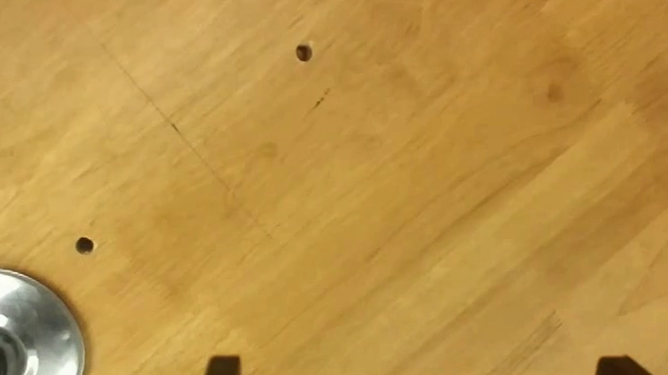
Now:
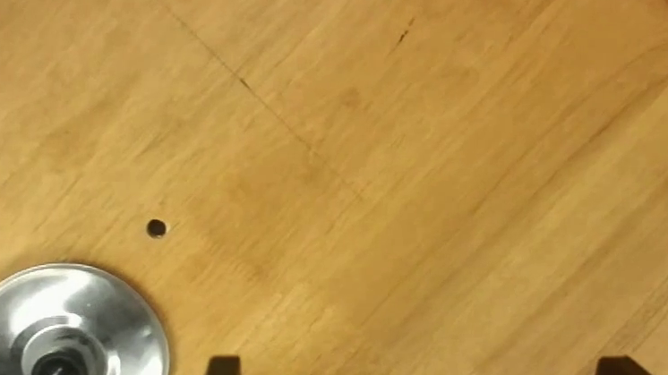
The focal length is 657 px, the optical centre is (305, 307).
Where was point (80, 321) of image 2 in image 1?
[6, 321]
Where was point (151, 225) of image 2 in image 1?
[80, 242]
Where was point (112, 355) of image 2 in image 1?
[32, 354]
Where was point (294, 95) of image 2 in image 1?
[218, 142]
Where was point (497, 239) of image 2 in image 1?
[388, 284]
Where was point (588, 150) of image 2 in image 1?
[473, 216]
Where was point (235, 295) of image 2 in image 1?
[151, 311]
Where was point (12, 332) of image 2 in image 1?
out of view
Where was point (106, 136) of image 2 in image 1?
[46, 160]
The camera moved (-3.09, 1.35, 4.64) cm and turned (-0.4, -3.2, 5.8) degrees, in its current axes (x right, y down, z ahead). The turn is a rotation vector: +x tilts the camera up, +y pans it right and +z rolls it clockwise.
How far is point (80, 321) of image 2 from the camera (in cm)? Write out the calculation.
Same point in image 1: (6, 321)
Lens distortion: small
Without the rotation = (6, 321) rotated by (0.4, 3.2, -5.8) degrees = (52, 344)
Parallax in x = 52 - 80 = -28 px
Pixels from centre = 52 - 305 = -253 px
Depth = (focal length × move right - pixels from centre × move ahead) / parallax = (657 × (-3.09) - (-253) × 4.64) / (-28) = (-2030.13 - (-1173.92)) / (-28) = -856.21 / (-28) = 30.6 cm
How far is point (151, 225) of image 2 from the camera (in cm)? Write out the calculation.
Same point in image 1: (80, 242)
Lens distortion: small
Without the rotation = (80, 242) rotated by (0.4, 3.2, -5.8) degrees = (115, 259)
Parallax in x = 115 - 151 = -36 px
Pixels from centre = 115 - 305 = -190 px
Depth = (focal length × move right - pixels from centre × move ahead) / parallax = (657 × (-3.09) - (-190) × 4.64) / (-36) = (-2030.13 - (-881.6)) / (-36) = -1148.53 / (-36) = 31.9 cm
